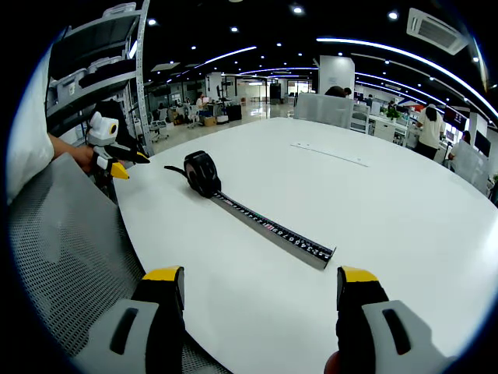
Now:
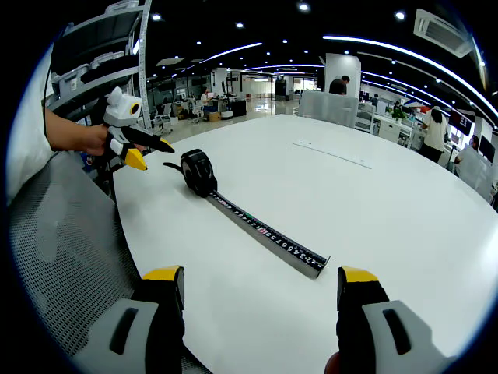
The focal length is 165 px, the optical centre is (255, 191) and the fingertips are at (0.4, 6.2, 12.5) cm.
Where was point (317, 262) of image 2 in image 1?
[323, 253]
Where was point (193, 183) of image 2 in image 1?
[197, 184]
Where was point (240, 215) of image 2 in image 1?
[245, 213]
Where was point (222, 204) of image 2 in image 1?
[227, 203]
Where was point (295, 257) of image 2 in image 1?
[302, 250]
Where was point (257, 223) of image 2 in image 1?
[264, 220]
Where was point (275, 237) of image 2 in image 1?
[282, 232]
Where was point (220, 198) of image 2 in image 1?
[225, 198]
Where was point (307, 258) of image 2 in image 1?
[314, 250]
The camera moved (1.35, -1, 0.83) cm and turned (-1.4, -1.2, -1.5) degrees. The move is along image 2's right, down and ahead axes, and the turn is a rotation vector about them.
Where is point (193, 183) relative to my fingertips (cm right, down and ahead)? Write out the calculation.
In image 1: (197, 184)
Lens distortion: small
Corrected for the turn = (197, 184) rotated by (1.4, 1.2, 1.5) degrees = (201, 179)
Shift in x = 201 - 193 = 8 px, too small to triangulate
Estimated depth: about 31.9 cm
Right of the camera: about -12.6 cm
Down from the camera: about -1.5 cm
From the fingertips = (right, down, depth) - fingertips = (-12.6, -1.5, 31.9) - (0.4, 6.2, 12.5) = (-13.0, -7.7, 19.4) cm
Between the fingers? no
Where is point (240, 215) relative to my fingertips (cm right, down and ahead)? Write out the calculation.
In image 1: (245, 213)
Lens distortion: small
Corrected for the turn = (245, 213) rotated by (1.4, 1.2, 1.5) degrees = (248, 209)
Shift in x = 248 - 240 = 8 px, too small to triangulate
Estimated depth: about 26.9 cm
Right of the camera = (x - centre x) * depth / focal length = (240 - 255) * 26.9 / 165 = -2.4 cm
Down from the camera = (y - centre y) * depth / focal length = (215 - 191) * 26.9 / 165 = 3.9 cm
From the fingertips = (right, down, depth) - fingertips = (-2.4, 3.9, 26.9) - (0.4, 6.2, 12.5) = (-2.8, -2.3, 14.4) cm
Between the fingers? no
